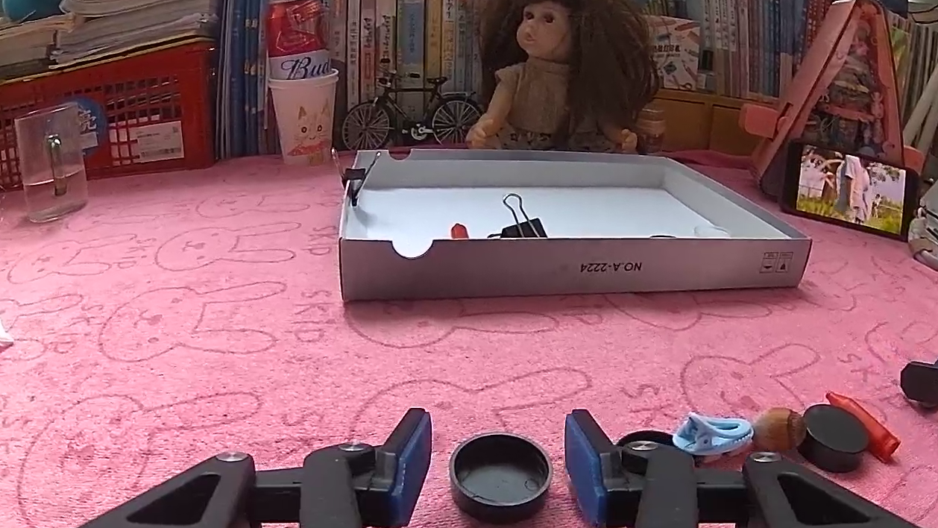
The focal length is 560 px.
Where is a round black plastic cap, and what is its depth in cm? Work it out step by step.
Position in the image: (501, 476)
Endpoints: (450, 478), (551, 478)
Size in pixels = 551 - 450 = 101 px
Actual size ≈ 3.3 cm
Depth = focal length · actual size / size in pixels = 560 · 3.3 / 101 = 18.3 cm
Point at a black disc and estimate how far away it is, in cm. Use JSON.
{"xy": [834, 446], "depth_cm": 18.9}
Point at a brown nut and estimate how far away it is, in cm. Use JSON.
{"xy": [780, 429], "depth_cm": 19.7}
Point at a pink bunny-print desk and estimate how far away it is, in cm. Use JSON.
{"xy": [132, 355], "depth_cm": 22.8}
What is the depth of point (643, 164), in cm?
53.2
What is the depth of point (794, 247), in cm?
33.4
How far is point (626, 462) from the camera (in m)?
0.103
